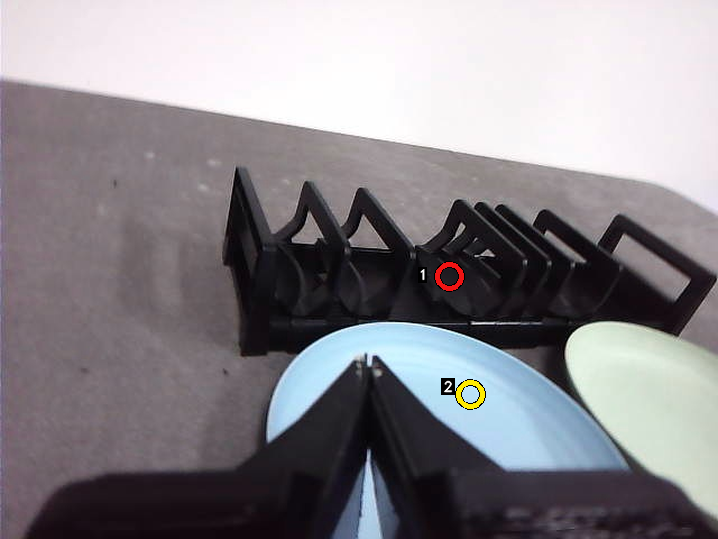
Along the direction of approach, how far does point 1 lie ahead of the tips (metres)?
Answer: 0.292
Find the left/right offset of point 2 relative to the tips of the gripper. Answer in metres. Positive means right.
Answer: 0.068
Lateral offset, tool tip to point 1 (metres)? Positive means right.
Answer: 0.070
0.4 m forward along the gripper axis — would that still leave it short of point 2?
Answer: No.
